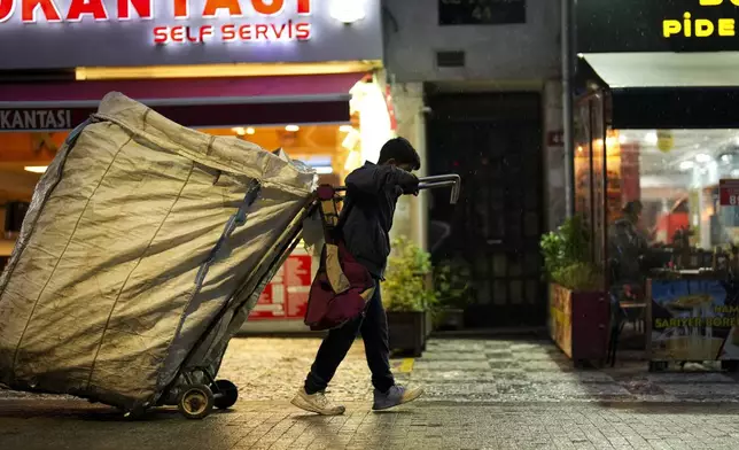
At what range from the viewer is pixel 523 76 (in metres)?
11.8

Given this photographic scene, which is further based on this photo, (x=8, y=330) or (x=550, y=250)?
(x=550, y=250)

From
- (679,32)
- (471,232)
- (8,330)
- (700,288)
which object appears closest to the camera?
(8,330)

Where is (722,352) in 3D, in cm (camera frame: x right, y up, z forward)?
(309, -112, 894)

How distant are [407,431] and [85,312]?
206cm

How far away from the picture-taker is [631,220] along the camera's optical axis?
34.9ft

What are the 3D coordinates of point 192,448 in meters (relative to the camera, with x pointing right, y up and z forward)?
(-0.95, -1.20, 5.49)

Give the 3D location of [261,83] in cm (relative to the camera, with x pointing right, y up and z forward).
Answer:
(-115, 151, 1087)

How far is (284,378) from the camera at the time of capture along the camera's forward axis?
29.2ft

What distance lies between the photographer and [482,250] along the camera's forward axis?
12.6m

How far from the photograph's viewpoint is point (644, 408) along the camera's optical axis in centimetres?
727

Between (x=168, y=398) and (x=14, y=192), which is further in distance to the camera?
(x=14, y=192)

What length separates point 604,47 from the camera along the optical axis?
10.7 metres

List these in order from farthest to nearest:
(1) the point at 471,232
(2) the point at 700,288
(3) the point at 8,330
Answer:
(1) the point at 471,232
(2) the point at 700,288
(3) the point at 8,330

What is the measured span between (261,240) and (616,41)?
5742 millimetres

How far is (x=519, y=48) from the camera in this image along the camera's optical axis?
1177 cm

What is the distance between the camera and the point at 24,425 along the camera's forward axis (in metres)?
6.26

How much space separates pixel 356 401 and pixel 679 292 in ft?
10.6

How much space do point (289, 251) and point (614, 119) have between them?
3.21 m

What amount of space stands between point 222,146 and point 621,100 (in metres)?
3.81

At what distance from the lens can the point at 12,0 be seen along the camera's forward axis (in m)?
11.3

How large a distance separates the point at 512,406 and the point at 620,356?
3345 mm

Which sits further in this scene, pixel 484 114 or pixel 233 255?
pixel 484 114
